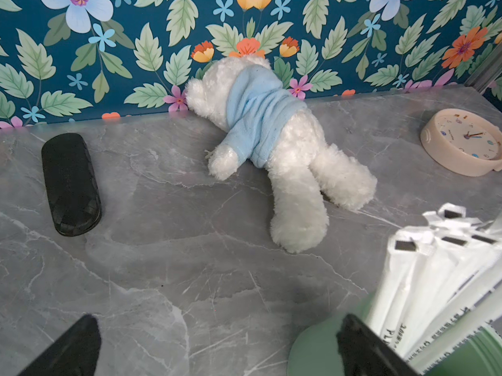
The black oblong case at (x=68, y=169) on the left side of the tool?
Yes.
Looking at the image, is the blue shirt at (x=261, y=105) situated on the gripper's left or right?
Right.
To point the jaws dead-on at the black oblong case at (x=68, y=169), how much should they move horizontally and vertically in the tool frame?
Left by 0.215 metres, down by 0.071 metres.
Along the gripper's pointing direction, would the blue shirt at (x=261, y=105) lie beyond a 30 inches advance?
No.
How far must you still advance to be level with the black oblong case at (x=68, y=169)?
0.273 metres.
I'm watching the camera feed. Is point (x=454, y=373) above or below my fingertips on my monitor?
Below.
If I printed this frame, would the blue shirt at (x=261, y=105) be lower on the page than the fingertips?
No.
